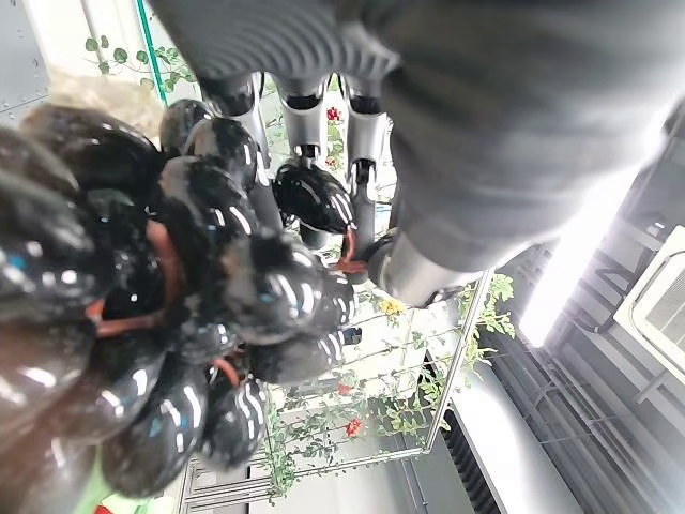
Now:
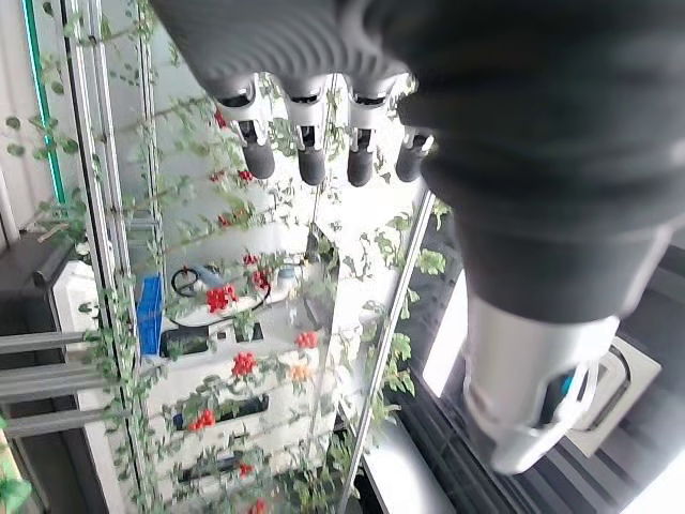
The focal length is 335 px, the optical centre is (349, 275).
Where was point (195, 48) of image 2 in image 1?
on the gripper
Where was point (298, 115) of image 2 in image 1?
moved
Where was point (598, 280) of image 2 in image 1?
moved
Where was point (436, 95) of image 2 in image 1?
on the gripper
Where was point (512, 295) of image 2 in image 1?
on the gripper
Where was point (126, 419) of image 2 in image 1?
hidden
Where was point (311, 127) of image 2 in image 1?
moved
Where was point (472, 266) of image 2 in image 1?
on the gripper
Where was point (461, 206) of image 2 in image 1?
on the gripper
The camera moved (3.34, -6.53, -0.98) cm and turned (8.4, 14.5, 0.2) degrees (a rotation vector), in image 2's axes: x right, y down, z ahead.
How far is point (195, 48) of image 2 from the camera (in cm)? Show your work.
In image 1: it moves with the camera, so can't triangulate
Depth by eye ≈ 7.8 cm
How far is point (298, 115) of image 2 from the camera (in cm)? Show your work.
In image 1: it moved, so can't triangulate
Depth by eye ≈ 15.4 cm
